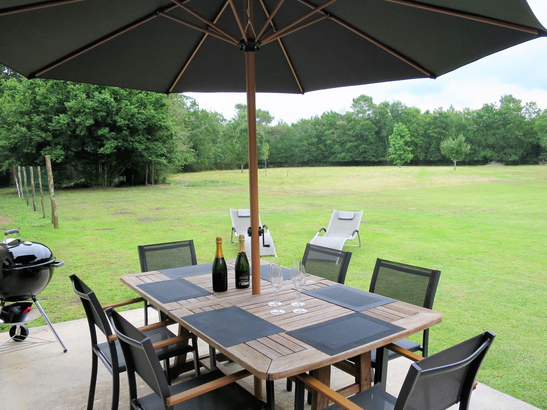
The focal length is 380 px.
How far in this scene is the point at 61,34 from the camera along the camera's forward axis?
2.11 metres

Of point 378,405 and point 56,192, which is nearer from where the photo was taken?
point 378,405

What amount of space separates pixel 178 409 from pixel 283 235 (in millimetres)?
7525

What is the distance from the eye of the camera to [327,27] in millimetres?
2454

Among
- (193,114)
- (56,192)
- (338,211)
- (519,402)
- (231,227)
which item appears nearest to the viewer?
(519,402)

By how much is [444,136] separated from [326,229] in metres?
17.5

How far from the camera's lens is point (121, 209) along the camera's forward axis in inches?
522

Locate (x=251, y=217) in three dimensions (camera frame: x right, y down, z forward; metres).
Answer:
(-0.12, 0.07, 2.19)

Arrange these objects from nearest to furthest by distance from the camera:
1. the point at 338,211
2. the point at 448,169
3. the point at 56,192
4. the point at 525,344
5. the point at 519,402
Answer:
1. the point at 519,402
2. the point at 525,344
3. the point at 338,211
4. the point at 56,192
5. the point at 448,169

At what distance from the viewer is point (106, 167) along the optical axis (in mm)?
19176

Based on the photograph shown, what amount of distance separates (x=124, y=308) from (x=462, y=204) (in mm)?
14068

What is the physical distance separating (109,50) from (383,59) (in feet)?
5.85

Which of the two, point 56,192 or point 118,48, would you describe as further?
point 56,192

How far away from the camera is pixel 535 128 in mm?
17731

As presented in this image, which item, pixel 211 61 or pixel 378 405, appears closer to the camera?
pixel 378 405

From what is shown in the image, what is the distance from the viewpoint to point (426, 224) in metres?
10.7

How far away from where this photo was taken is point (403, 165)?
2400 cm

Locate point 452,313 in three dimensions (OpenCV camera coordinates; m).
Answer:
(2.06, 1.25, 4.44)

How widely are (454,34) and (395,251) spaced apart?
6.01 m

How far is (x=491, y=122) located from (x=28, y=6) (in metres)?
22.6

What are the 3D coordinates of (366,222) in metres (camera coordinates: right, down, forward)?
(2.66, 0.51, 11.05)

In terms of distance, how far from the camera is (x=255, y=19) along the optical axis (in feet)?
8.34

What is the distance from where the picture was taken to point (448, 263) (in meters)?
6.74
